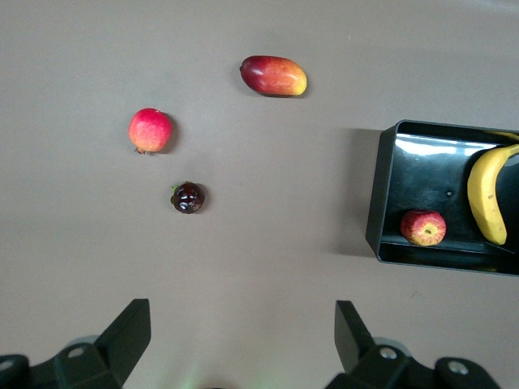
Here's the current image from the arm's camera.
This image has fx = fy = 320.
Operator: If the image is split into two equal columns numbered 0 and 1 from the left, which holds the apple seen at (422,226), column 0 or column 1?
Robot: column 1
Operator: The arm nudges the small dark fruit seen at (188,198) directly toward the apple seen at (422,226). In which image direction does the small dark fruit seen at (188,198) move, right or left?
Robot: right
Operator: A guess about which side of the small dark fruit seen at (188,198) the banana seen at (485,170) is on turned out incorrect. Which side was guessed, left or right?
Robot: left
